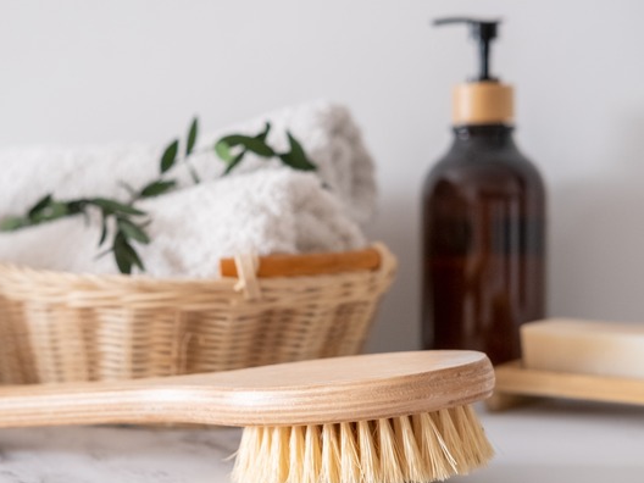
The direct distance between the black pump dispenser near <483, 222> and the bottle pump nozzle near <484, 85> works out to 7.9 centimetres.
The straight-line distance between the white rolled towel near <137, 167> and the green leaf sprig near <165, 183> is 3.7 centimetres.
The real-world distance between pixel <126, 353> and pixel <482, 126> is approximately 25.4 centimetres.
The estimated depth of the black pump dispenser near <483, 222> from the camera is 86.0 centimetres.
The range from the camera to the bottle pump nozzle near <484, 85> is 85.8 centimetres.
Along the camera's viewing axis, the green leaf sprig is 84.2 centimetres out.
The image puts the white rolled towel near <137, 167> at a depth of 87.3 centimetres.
